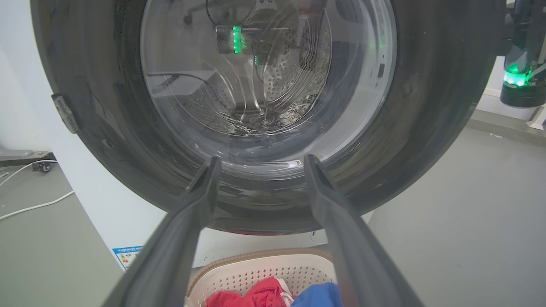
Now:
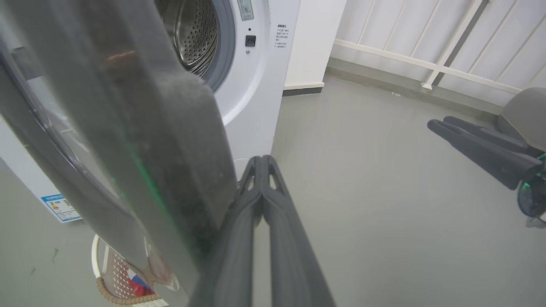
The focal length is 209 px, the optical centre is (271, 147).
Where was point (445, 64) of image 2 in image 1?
out of view
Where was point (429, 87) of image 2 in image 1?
[539, 127]
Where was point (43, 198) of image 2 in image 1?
[115, 250]
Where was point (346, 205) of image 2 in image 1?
[478, 292]
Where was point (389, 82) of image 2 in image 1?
[485, 122]
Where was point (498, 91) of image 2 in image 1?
out of view
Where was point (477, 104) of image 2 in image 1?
out of view
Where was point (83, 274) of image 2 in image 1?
out of view
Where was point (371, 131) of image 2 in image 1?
[482, 183]
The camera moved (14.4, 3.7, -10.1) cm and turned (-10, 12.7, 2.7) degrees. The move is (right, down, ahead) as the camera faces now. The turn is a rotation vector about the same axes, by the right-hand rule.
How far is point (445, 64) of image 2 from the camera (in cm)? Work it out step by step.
Same point in image 1: out of view, so can't triangulate
Estimated depth ≈ 151.5 cm
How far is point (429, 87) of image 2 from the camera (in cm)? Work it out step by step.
Same point in image 1: (539, 127)
Lens distortion: too large to triangulate
Estimated depth ≈ 160.4 cm
